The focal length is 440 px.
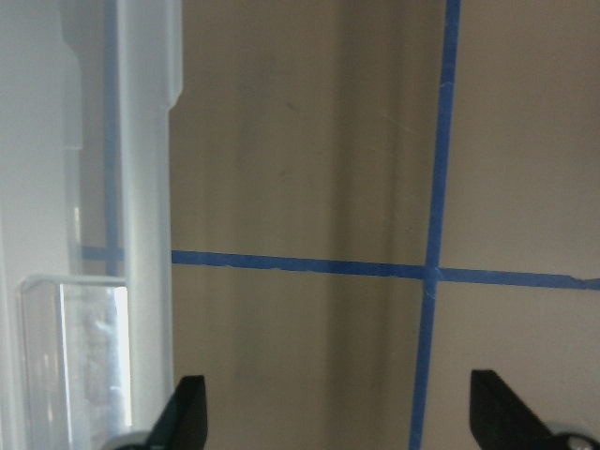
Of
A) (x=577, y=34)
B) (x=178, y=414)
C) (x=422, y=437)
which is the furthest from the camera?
(x=422, y=437)

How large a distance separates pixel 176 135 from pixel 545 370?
12.80 inches

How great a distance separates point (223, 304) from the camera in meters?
0.328

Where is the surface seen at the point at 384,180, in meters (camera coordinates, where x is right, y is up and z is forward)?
(0.060, 0.032, 0.314)

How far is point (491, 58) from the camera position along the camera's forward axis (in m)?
0.301

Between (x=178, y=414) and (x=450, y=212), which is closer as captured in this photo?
(x=178, y=414)

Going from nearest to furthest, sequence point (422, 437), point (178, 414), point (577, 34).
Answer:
point (178, 414) < point (577, 34) < point (422, 437)

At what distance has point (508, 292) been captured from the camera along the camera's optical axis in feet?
1.055

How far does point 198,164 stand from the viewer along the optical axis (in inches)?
12.43

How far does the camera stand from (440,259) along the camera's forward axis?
1.049 ft

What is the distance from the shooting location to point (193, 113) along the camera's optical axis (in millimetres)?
311

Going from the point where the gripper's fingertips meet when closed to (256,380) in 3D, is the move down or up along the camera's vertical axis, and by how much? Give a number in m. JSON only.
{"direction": "down", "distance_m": 0.062}

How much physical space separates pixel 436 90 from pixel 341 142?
0.245 ft

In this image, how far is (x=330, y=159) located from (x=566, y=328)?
0.216 m

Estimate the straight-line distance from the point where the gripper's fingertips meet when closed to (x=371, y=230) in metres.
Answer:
0.172

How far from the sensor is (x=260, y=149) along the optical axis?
12.34 inches

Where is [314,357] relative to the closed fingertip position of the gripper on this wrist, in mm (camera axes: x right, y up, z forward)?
(-2, -43, 172)

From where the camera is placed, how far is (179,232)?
0.322 metres

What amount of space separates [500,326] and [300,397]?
0.160m

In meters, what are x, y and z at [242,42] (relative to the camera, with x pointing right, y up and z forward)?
(-0.042, 0.127, 0.304)

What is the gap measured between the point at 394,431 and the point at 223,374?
13.9cm

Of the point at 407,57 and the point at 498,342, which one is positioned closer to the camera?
the point at 407,57

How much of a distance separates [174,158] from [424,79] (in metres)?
0.186

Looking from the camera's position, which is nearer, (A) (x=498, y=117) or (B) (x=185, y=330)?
(A) (x=498, y=117)

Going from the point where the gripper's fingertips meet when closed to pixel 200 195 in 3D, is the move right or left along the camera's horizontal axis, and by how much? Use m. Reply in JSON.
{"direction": "left", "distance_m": 0.086}

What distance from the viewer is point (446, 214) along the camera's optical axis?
31.5 cm

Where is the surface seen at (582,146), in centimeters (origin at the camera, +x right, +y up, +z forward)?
(19.8, 5.5, 30.7)
